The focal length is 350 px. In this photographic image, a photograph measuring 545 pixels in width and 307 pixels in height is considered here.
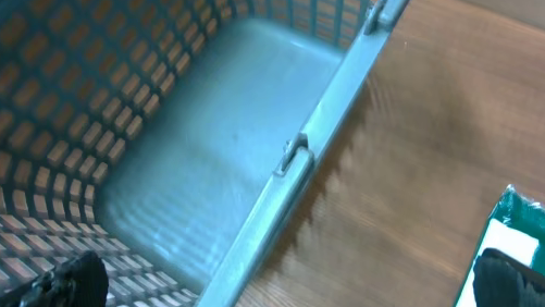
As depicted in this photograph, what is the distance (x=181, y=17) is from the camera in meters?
0.452

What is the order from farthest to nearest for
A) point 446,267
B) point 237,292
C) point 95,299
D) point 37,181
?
point 446,267 > point 37,181 > point 237,292 > point 95,299

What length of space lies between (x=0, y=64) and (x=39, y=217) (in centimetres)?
14.9

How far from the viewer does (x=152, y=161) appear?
47.0 cm

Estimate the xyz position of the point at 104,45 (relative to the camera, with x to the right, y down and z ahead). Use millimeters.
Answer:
(-178, -115, 381)

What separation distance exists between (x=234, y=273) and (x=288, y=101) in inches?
13.66

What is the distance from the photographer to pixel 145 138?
47.9cm

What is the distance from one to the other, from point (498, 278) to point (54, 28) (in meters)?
0.383

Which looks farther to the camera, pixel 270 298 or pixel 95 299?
pixel 270 298

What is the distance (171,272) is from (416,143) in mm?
348

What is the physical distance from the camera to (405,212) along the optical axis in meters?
0.431

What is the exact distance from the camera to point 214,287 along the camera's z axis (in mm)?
157

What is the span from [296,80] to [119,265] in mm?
311

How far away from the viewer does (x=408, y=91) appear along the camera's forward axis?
0.488m

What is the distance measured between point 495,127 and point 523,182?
0.256 feet

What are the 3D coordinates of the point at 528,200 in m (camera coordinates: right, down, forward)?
(0.313, 0.058, 0.413)

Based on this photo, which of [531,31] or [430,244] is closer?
[430,244]

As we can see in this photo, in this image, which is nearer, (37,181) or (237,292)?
(237,292)

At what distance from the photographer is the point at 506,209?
41.3 centimetres

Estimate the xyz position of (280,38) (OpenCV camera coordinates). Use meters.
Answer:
(0.012, -0.167, 0.511)

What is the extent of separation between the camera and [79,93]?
0.381m

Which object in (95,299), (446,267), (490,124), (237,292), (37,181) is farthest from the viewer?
(490,124)

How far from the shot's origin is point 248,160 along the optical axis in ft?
1.511
